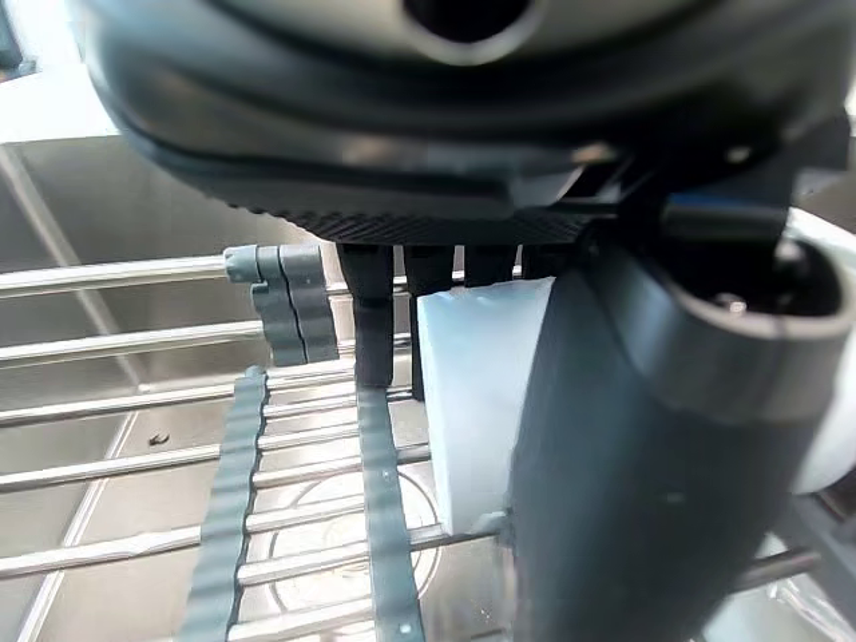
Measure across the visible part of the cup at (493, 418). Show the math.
Real size ≈ 5.1 cm
Opposite edges: (484, 287), (500, 512)
Size in the image = √((500 − 484)² + (512 − 287)²) = 226 px
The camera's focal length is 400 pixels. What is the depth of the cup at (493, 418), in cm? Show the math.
Distance = focal length × real size ÷ size in the image = 400 × 5.1 ÷ 226 = 9.0 cm
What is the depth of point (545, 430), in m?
0.063
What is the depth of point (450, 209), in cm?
5.6
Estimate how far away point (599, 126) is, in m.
0.044
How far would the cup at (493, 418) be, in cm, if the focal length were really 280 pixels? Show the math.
Distance = focal length × real size ÷ size in the image = 280 × 5.1 ÷ 226 = 6.3 cm
